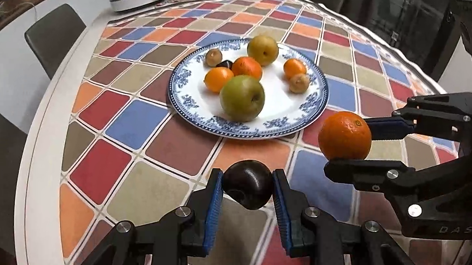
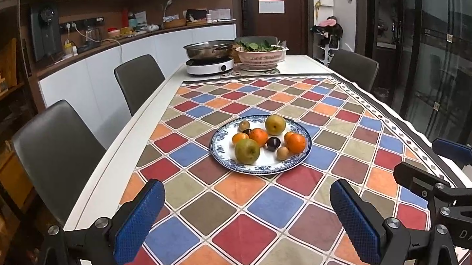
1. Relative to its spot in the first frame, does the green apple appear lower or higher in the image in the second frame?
lower
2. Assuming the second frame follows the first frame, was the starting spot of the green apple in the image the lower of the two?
no
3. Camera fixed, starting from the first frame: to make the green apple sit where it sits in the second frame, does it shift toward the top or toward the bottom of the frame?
toward the bottom
